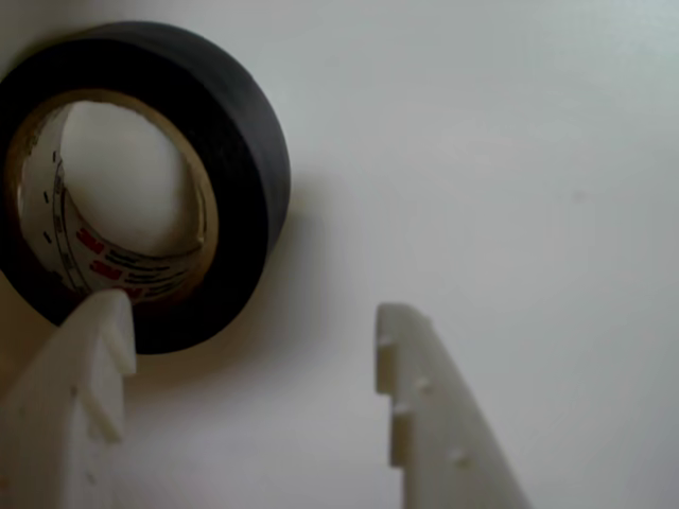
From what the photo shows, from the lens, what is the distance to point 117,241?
0.134 meters

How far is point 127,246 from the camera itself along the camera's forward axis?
0.134m

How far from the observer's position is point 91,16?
107mm

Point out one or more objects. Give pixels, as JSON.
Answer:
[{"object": "black tape roll", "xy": [241, 159]}]

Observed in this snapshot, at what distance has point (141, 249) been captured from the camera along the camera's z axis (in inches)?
5.29
